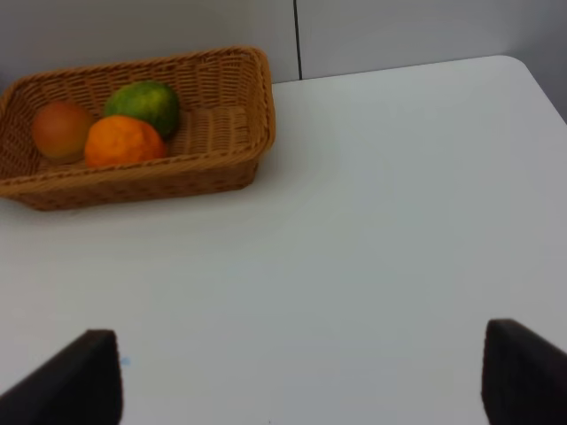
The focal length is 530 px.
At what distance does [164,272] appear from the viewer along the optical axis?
489mm

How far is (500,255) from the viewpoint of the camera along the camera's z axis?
0.461 metres

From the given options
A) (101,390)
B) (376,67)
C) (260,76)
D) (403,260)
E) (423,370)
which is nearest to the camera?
(101,390)

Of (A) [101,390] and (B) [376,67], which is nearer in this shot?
(A) [101,390]

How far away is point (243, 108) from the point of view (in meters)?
0.622

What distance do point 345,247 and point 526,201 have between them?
6.88 inches

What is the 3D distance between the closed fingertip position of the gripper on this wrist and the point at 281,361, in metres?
0.306

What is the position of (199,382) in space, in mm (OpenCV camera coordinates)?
(-64, 127, 410)

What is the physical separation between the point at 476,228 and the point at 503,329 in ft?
1.276

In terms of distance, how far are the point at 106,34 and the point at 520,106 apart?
463 millimetres

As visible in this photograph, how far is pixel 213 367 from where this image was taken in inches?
16.44

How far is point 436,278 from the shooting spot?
0.452 meters

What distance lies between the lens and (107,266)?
50.0cm

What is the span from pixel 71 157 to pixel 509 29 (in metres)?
0.515

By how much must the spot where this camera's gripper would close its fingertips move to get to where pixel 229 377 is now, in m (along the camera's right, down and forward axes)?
(-0.046, 0.093, 0.291)

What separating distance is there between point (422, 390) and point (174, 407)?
182 mm

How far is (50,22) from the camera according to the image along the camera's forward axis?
579mm

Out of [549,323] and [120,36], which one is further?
[120,36]

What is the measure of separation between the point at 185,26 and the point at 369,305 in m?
0.367

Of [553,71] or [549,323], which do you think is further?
[553,71]

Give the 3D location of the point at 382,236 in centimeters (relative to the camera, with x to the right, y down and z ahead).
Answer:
(9.1, 1.9, 48.9)

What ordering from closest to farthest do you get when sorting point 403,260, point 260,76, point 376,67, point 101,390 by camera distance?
point 101,390
point 403,260
point 260,76
point 376,67

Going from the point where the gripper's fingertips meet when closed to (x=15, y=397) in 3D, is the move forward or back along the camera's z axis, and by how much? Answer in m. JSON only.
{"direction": "back", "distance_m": 0.030}

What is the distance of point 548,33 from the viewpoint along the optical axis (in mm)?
634

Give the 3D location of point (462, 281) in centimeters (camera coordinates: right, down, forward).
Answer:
(15.0, 5.4, 44.7)

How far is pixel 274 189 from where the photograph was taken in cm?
54.8

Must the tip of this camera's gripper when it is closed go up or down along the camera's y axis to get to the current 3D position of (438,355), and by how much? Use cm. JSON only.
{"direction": "down", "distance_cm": 7.4}
